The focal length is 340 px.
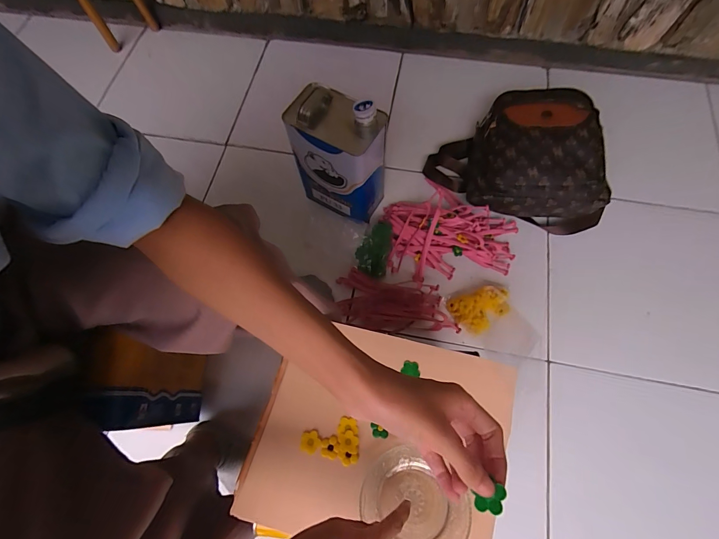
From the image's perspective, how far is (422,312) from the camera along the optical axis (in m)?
0.671

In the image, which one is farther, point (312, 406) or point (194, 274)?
point (312, 406)

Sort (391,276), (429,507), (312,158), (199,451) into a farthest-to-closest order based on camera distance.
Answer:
(391,276) → (312,158) → (199,451) → (429,507)

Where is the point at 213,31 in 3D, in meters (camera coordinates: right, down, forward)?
(-0.413, -0.672, 0.969)

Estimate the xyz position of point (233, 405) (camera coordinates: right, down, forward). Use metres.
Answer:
(-0.234, 0.255, 0.640)

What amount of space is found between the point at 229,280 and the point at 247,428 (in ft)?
1.536

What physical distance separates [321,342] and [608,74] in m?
1.053

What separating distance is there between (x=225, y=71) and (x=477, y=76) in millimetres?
753

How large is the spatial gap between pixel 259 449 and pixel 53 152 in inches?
13.77

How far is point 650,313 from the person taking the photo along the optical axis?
0.680m

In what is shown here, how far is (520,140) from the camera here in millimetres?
660

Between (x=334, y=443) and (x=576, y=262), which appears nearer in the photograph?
(x=334, y=443)

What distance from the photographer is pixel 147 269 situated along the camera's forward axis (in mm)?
321

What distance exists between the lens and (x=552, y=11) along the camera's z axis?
791 millimetres

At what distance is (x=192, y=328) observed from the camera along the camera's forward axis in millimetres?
333

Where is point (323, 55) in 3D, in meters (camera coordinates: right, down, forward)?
(-0.100, -0.590, 0.945)

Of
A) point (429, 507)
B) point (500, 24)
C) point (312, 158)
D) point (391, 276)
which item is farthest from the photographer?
point (500, 24)

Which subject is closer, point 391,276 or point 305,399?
point 305,399

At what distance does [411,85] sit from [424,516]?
39.61 inches

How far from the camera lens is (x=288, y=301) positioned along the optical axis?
260 millimetres

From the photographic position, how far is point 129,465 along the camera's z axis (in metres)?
0.328

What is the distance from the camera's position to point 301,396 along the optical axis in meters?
0.422

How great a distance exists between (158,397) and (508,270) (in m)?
0.660
